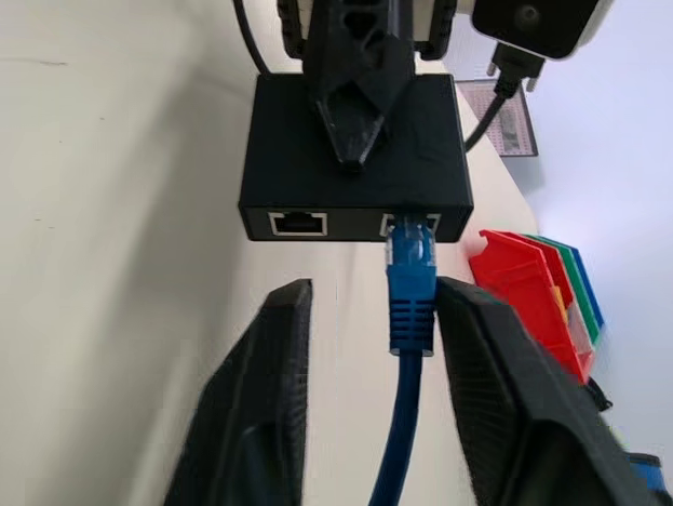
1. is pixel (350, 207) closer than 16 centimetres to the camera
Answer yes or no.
yes
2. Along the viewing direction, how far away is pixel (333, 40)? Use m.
0.106 metres
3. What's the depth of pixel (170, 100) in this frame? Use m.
0.188 metres
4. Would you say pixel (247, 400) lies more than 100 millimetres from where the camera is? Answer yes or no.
no
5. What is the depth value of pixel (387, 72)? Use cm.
10.7 centimetres
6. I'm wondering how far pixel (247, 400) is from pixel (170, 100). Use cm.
16.6 centimetres
